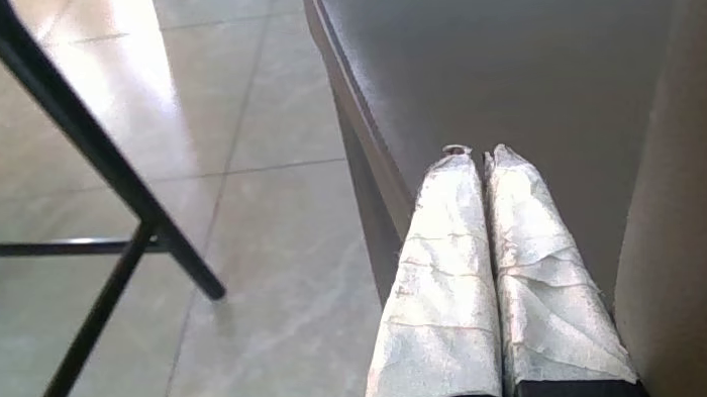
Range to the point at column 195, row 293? 100.1 centimetres.
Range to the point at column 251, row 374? 87.3 centimetres.
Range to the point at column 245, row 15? 166.1 centimetres.
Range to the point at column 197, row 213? 113.5 centimetres.
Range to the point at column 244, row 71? 146.4 centimetres.
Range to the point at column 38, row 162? 134.4 centimetres.
